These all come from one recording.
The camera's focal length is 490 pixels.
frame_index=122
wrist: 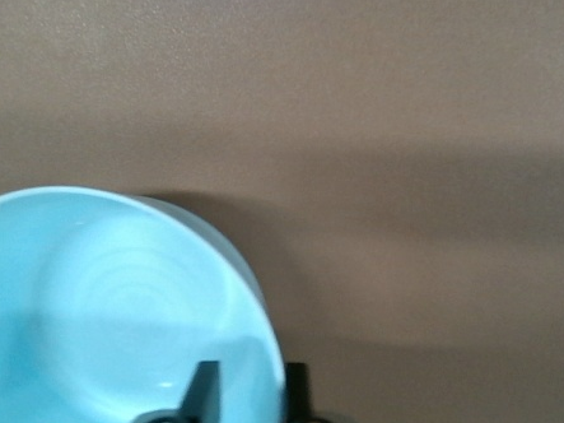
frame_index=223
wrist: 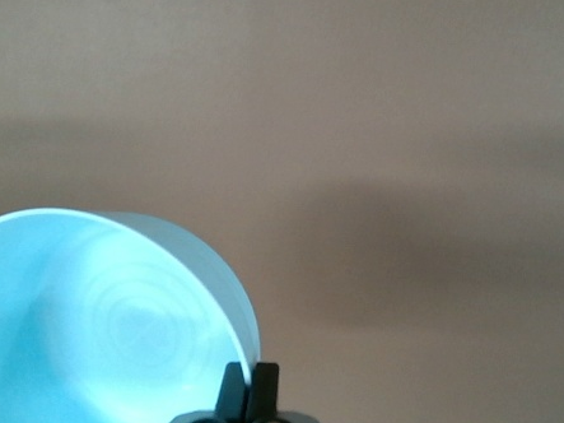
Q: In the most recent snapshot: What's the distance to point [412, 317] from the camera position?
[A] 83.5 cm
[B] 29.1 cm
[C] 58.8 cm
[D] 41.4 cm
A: [D] 41.4 cm
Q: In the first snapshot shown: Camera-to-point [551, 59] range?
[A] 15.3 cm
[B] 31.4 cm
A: [A] 15.3 cm
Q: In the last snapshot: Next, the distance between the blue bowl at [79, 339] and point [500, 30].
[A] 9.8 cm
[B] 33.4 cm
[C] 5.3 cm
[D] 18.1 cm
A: [B] 33.4 cm
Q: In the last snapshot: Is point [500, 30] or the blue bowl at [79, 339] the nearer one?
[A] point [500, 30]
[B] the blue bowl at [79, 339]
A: [B] the blue bowl at [79, 339]
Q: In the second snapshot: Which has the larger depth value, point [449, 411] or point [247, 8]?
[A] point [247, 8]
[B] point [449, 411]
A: [B] point [449, 411]
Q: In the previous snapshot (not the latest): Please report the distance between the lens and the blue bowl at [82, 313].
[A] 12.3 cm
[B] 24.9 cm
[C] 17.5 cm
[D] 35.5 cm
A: [C] 17.5 cm
